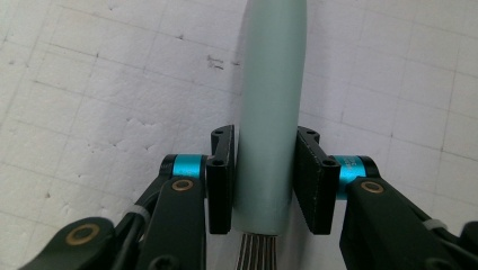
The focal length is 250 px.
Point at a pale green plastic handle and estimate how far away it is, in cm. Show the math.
Pixel: (277, 23)
Endpoints: (241, 114), (296, 118)
Size in pixels = √((296 − 241)² + (118 − 114)²) = 55 px
Real size ≈ 1.8 cm
Distance from the camera = focal length × real size / size in pixels = 250 × 1.8 / 55 = 8.2 cm
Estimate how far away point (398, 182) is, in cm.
10.8
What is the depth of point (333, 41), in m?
0.117
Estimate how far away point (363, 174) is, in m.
0.071
